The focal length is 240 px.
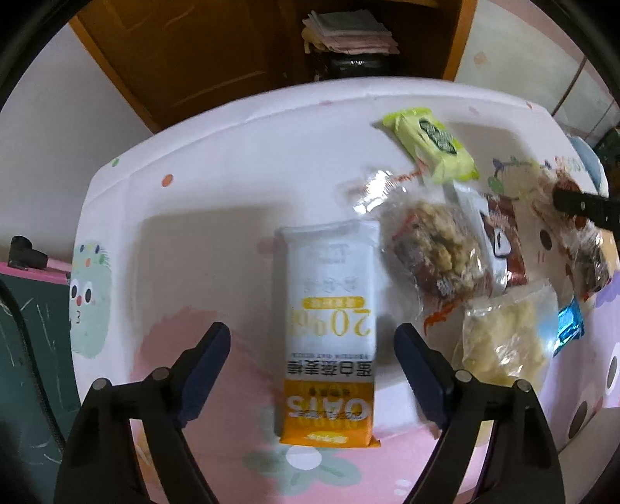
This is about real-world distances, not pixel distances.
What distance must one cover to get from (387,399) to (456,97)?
10.48 inches

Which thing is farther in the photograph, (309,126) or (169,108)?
(169,108)

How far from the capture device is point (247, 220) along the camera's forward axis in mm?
144

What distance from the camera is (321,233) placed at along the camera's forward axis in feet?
0.419

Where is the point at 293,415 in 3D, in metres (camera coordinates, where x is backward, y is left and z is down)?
(-0.096, 0.007, 0.072)

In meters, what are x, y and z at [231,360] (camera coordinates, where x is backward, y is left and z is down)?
(-0.123, 0.044, 0.056)

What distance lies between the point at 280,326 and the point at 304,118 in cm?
15.3

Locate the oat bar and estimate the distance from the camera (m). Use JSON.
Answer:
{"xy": [329, 333], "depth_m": 0.105}

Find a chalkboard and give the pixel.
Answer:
[50, 342]

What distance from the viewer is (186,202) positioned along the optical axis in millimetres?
154

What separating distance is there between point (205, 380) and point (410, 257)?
0.109 meters

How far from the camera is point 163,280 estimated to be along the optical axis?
140mm

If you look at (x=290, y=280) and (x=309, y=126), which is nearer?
(x=290, y=280)

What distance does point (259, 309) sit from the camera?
129 mm

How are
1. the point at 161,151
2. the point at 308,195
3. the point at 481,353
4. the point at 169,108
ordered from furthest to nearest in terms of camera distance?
the point at 169,108 → the point at 161,151 → the point at 308,195 → the point at 481,353

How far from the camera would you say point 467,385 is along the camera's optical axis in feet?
0.202

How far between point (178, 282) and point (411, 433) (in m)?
0.170

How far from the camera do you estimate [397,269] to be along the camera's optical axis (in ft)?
0.415

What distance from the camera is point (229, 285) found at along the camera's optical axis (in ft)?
0.441
